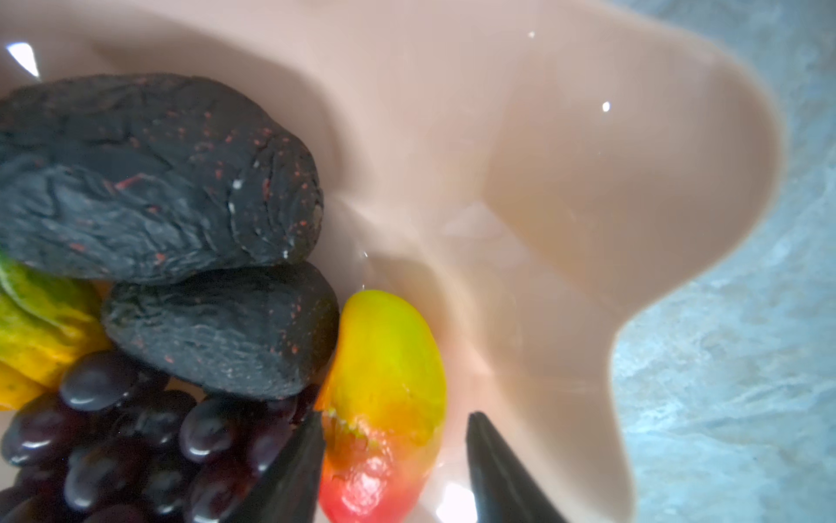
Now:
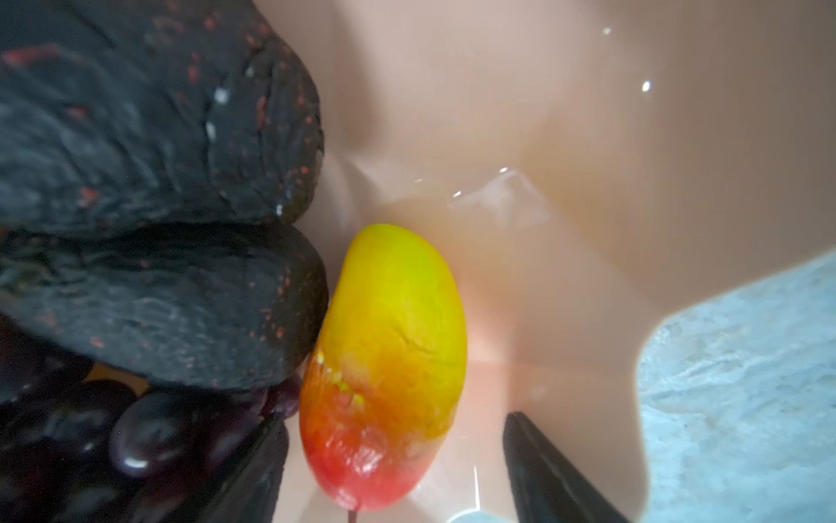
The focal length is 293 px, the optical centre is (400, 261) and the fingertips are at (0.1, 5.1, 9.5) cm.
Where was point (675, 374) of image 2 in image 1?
[729, 400]
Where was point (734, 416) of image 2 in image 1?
[816, 449]
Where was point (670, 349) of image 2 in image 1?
[716, 372]
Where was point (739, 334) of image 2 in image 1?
[798, 355]
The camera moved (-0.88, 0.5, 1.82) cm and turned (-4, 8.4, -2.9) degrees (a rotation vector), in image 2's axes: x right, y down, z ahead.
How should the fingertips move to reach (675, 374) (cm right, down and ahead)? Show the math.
Match in image 1: (729, 400)
Lens distortion: small
Without the rotation = (729, 400) rotated by (4, -8.4, 2.9) degrees = (632, 372)
Parallax in x = 632 − 675 = -43 px
Pixels from centre = 632 − 400 = 232 px
Depth = (focal length × move right − pixels from centre × move ahead) ÷ parallax = (293 × (-0.88) − 232 × 1.82) ÷ (-43) = (-257.84 − 422.24) ÷ (-43) = -680.08 ÷ (-43) = 15.8 cm
Right of the camera ≈ 15.0 cm
Down from the camera ≈ 5.7 cm
Offset = (right, down, depth) − fingertips = (15.0, 5.7, 15.8) − (0.1, 5.1, 9.5) = (14.9, 0.6, 6.3) cm
Between the fingers? no
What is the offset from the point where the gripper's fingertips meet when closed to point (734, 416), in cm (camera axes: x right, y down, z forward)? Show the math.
Match in image 1: (816, 449)
Lens distortion: small
Without the rotation = (816, 449) rotated by (4, -8.4, 2.9) degrees = (689, 410)
Parallax in x = 689 − 734 = -45 px
Pixels from centre = 689 − 400 = 289 px
Depth = (focal length × move right − pixels from centre × move ahead) ÷ parallax = (293 × (-0.88) − 289 × 1.82) ÷ (-45) = (-257.84 − 525.98) ÷ (-45) = -783.82 ÷ (-45) = 17.4 cm
Right of the camera ≈ 19.9 cm
Down from the camera ≈ 8.5 cm
Offset = (right, down, depth) − fingertips = (19.9, 8.5, 17.4) − (0.1, 5.1, 9.5) = (19.8, 3.4, 7.9) cm
Between the fingers? no
